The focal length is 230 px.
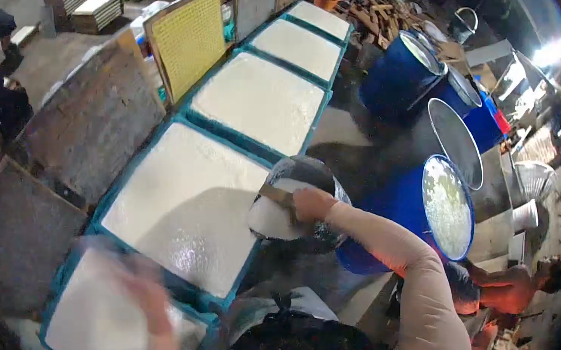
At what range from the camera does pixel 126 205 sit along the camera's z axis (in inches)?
24.89

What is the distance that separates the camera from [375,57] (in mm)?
2085

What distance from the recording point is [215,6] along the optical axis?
0.790 meters

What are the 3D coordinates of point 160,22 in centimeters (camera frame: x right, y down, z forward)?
(-37.3, -52.9, 56.8)

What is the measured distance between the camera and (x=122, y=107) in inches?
23.11

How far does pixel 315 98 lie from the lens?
1038 mm

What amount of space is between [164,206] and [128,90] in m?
0.412

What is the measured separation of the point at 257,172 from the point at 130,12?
3077 millimetres

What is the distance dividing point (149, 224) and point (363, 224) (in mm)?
626

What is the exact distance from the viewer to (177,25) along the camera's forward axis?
0.652 metres

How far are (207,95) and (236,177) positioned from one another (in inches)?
15.37

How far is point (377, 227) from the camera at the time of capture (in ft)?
1.343

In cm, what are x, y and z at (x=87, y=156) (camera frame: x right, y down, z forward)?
(-57.8, -6.5, 51.2)

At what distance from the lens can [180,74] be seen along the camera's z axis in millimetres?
799

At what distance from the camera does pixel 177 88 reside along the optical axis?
830 millimetres

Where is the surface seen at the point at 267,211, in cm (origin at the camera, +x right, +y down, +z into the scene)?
(-3.9, 11.2, 69.3)
